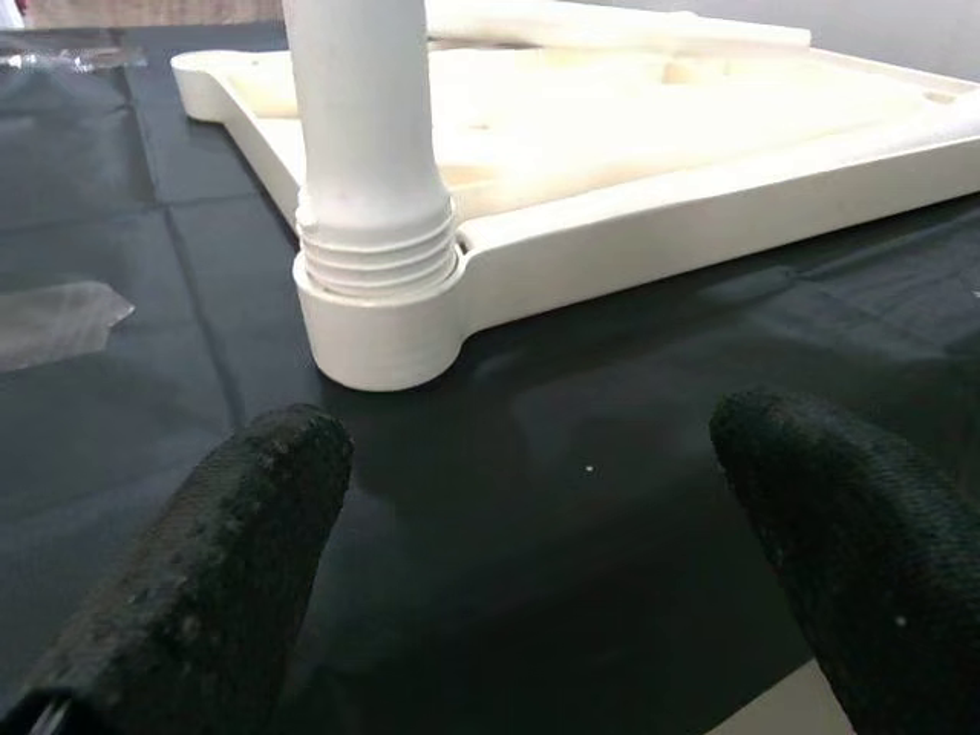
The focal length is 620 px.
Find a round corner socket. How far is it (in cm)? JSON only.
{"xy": [392, 343], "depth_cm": 18.9}
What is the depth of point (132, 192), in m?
0.33
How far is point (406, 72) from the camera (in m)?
0.15
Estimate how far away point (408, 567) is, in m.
0.16
